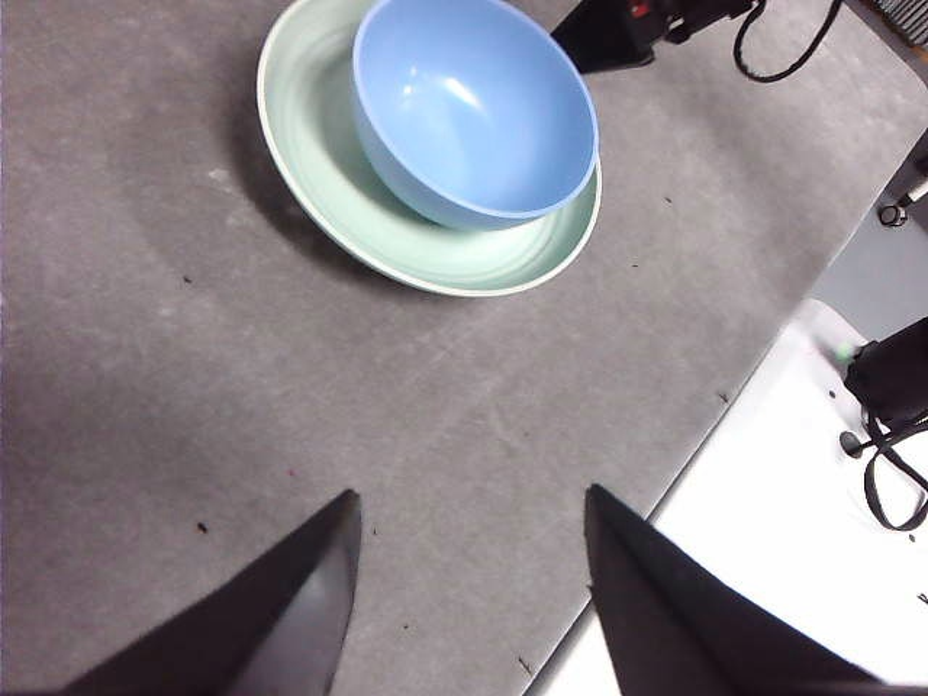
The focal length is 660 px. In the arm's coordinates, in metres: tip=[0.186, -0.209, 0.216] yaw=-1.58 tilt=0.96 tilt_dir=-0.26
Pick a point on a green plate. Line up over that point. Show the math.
Green plate: pixel (305, 71)
Spot straight below the gripper: (325, 651)
Offset right in the picture ≈ -0.055 m
Offset up in the picture ≈ 0.305 m
Picture right, in the arm's axes = (cos(yaw), sin(yaw)) = (cos(-1.58), sin(-1.58)) = (-0.009, -1.000)
Picture up, in the arm's axes = (-sin(yaw), cos(yaw)) = (1.000, -0.009)
Move = offset right × picture right + offset up × picture up = -0.055 × (-0.009, -1.000) + 0.305 × (1.000, -0.009) = (0.305, 0.052) m
Target = tip + move = (0.186, -0.209) + (0.305, 0.052) = (0.491, -0.157) m
Distance to move = √(0.305² + 0.052²) = 0.309 m
Lined up before moving (within 0.02 m)? 0.309 ≥ 0.02, so no
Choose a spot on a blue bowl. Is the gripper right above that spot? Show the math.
Blue bowl: pixel (474, 116)
Spot straight below the gripper: (325, 651)
Offset right in the picture ≈ 0.052 m
Offset up in the picture ≈ 0.313 m
Picture right, in the arm's axes = (cos(yaw), sin(yaw)) = (cos(-1.58), sin(-1.58)) = (-0.009, -1.000)
Picture up, in the arm's axes = (-sin(yaw), cos(yaw)) = (1.000, -0.009)
Move = offset right × picture right + offset up × picture up = 0.052 × (-0.009, -1.000) + 0.313 × (1.000, -0.009) = (0.313, -0.055) m
Target = tip + move = (0.186, -0.209) + (0.313, -0.055) = (0.499, -0.264) m
Distance to move = √(0.313² + (-0.055)²) = 0.318 m
Lined up (within 0.02 m)? 0.318 ≥ 0.02, so no
